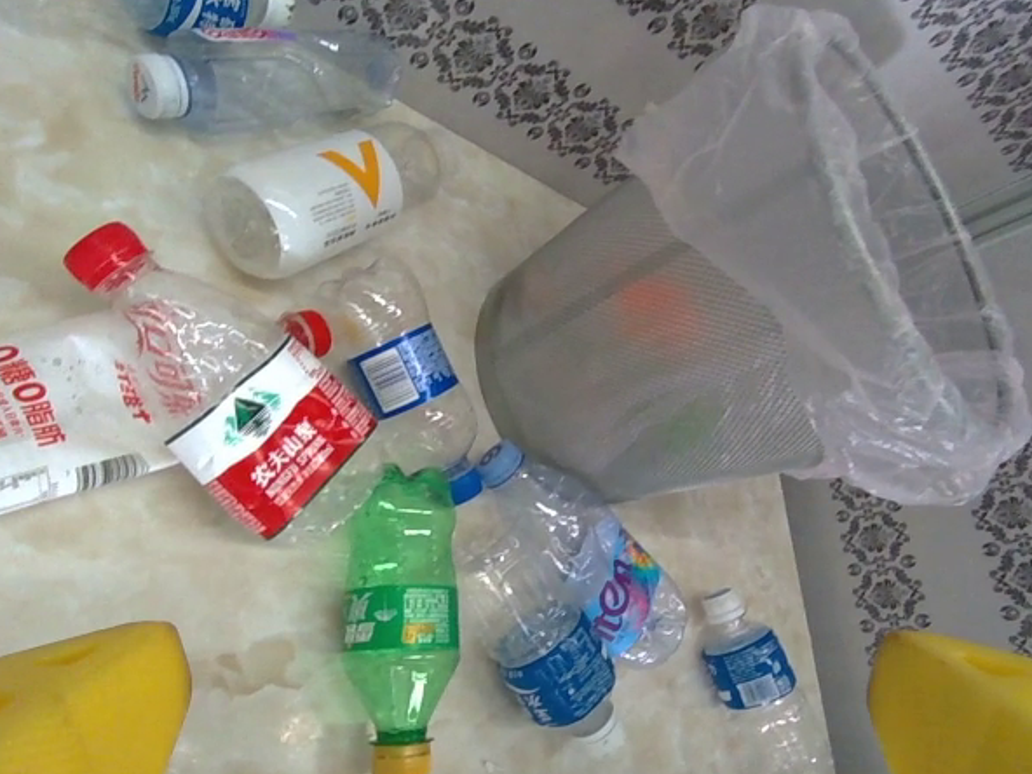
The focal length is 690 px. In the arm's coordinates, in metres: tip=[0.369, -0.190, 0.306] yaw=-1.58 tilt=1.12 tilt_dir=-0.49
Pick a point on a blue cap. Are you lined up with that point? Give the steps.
Blue cap: pixel (497, 466)
Spot straight below the gripper: (43, 723)
Offset right in the image: about 0.205 m
Offset up in the image: about 0.161 m
Image right, in the arm's axes = (cos(yaw), sin(yaw)) = (cos(-1.58), sin(-1.58)) = (-0.009, -1.000)
Image up, in the arm's axes = (-sin(yaw), cos(yaw)) = (1.000, -0.009)
Move = offset right * image right + offset up * image up = 0.205 * (-0.009, -1.000) + 0.161 * (1.000, -0.009) = (0.159, -0.206) m
New position = tip + move = (0.369, -0.190) + (0.159, -0.206) = (0.528, -0.396) m
Distance to move = sqrt(0.159^2 + (-0.206)^2) = 0.260 m
Lined up (within 0.02 m)? 0.260 >= 0.02, so no
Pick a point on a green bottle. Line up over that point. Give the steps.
Green bottle: pixel (401, 588)
Spot straight below the gripper: (43, 723)
Offset right in the image: about 0.128 m
Offset up in the image: about 0.067 m
Image right, in the arm's axes = (cos(yaw), sin(yaw)) = (cos(-1.58), sin(-1.58)) = (-0.009, -1.000)
Image up, in the arm's axes = (-sin(yaw), cos(yaw)) = (1.000, -0.009)
Move = offset right * image right + offset up * image up = 0.128 * (-0.009, -1.000) + 0.067 * (1.000, -0.009) = (0.066, -0.129) m
New position = tip + move = (0.369, -0.190) + (0.066, -0.129) = (0.435, -0.319) m
Distance to move = sqrt(0.066^2 + (-0.129)^2) = 0.145 m
Already lined up (within 0.02 m)? 0.145 >= 0.02, so no
